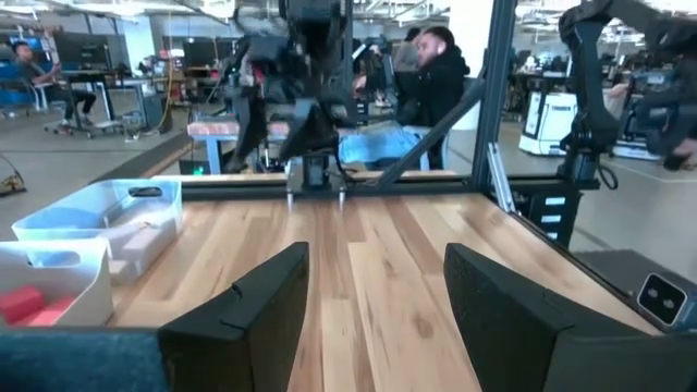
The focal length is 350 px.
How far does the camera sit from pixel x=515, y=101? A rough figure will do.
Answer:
about 171 inches
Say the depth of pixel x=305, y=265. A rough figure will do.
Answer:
about 4 inches
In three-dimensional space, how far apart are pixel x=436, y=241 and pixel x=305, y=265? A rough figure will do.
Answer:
about 19 inches
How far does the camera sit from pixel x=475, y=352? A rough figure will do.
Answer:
about 3 inches
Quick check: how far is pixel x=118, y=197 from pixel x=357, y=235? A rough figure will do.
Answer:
about 16 inches
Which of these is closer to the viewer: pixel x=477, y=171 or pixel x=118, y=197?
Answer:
pixel x=118, y=197
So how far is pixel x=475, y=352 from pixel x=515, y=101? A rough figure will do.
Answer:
about 191 inches
